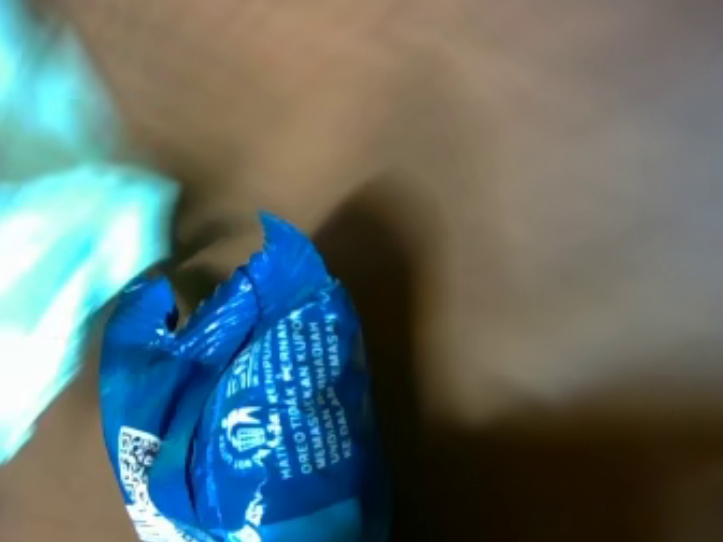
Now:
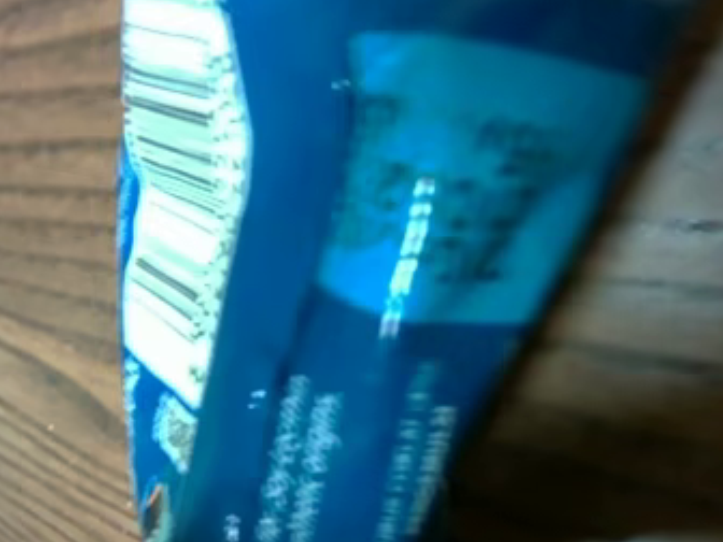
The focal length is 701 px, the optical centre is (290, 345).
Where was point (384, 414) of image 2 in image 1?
moved
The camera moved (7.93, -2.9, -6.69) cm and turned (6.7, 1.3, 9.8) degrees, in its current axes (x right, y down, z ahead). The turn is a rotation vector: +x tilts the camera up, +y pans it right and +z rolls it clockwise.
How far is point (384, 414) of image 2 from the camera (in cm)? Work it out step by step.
Same point in image 1: it moved, so can't triangulate
Depth by eye ~ 6.8 cm
